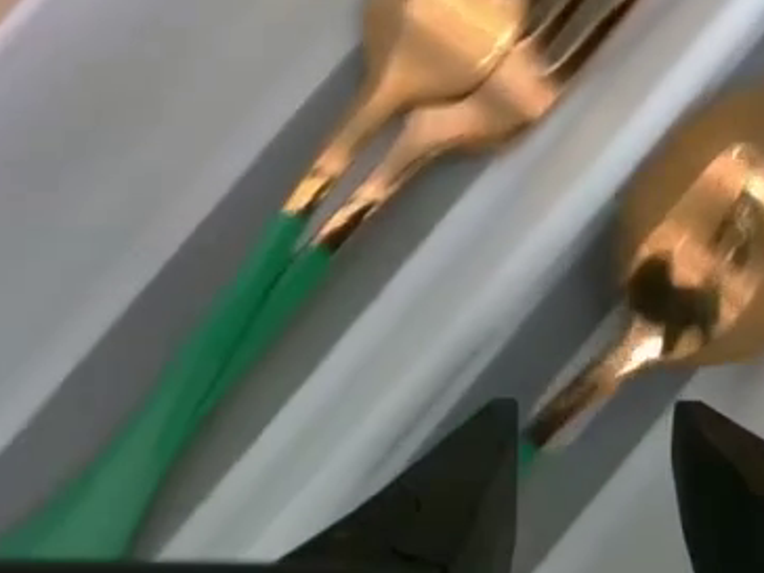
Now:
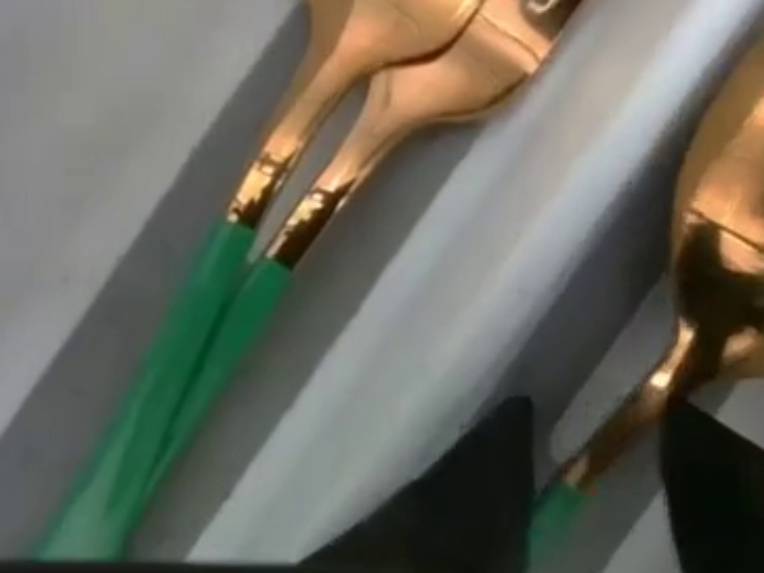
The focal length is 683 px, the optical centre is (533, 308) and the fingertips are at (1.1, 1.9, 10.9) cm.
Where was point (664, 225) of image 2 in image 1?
[624, 253]
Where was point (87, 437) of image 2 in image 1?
[129, 399]
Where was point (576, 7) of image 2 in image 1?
[575, 71]
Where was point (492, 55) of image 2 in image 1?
[504, 103]
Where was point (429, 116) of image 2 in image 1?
[449, 147]
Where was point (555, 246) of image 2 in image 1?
[543, 257]
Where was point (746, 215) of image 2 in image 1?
[694, 249]
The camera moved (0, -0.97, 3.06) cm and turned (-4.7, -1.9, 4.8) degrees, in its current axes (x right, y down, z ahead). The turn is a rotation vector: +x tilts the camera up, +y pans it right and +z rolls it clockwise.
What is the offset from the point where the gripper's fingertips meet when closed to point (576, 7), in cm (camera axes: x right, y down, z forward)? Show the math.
In image 1: (575, 71)
Lens distortion: small
With the camera's turn undone = (575, 71) rotated by (4.7, 1.9, -4.8) degrees = (576, 2)
Shift in y = 2 − 7 = -5 px, too small to triangulate
Depth ≈ 9.3 cm
Right of the camera = (x − centre x) × depth / focal length = (576 − 533) × 9.3 / 683 = 0.6 cm
Down from the camera = (y − centre y) × depth / focal length = (7 − 308) × 9.3 / 683 = -4.1 cm
Offset = (right, down, depth) − fingertips = (0.6, -4.1, 9.3) − (1.1, 1.9, 10.9) = (-0.5, -6.0, -1.6) cm
Between the fingers? no
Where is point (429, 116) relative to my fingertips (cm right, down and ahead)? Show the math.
In image 1: (449, 147)
Lens distortion: small
With the camera's turn undone = (449, 147) rotated by (4.7, 1.9, -4.8) degrees = (454, 94)
Shift in x = 454 − 429 = 25 px
Pixels from centre = 454 − 533 = -79 px
Depth = (focal length × move right − pixels from centre × move ahead) / shift = (683 × 0 − (-79) × 3.06) / 25 = (0 − (-241.74)) / 25 = 241.74 / 25 = 9.7 cm
Right of the camera = (x − centre x) × depth / focal length = (429 − 533) × 9.7 / 683 = -1.5 cm
Down from the camera = (y − centre y) × depth / focal length = (116 − 308) × 9.7 / 683 = -2.7 cm
Offset = (right, down, depth) − fingertips = (-1.5, -2.7, 9.7) − (1.1, 1.9, 10.9) = (-2.6, -4.6, -1.2) cm
Between the fingers? no
